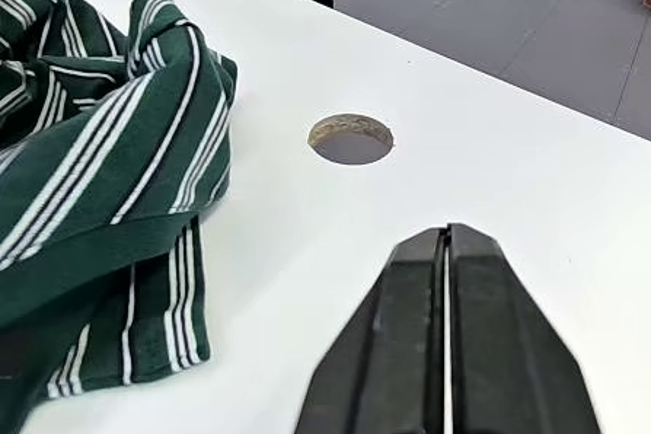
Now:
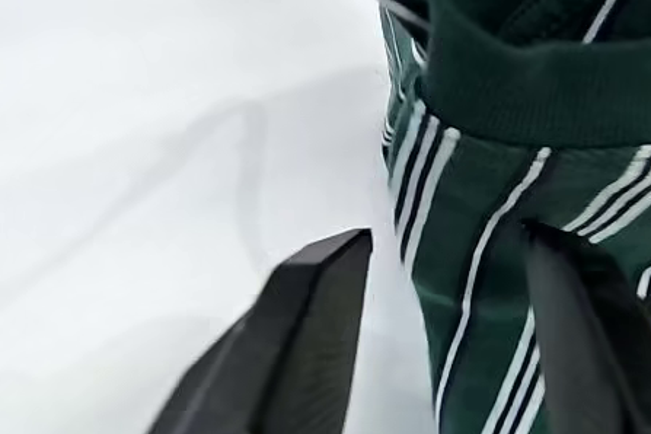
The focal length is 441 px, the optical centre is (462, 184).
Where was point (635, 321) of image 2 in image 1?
on the gripper
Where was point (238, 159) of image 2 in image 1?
out of view
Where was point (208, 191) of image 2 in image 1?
out of view
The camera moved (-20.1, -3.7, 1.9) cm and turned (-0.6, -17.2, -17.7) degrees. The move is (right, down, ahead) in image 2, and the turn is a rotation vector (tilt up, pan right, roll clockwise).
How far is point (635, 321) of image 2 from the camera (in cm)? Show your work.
In image 1: it moves with the camera, so can't triangulate
Estimated depth ≈ 6.7 cm
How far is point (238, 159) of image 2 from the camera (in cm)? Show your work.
In image 1: out of view, so can't triangulate
Estimated depth ≈ 22.3 cm
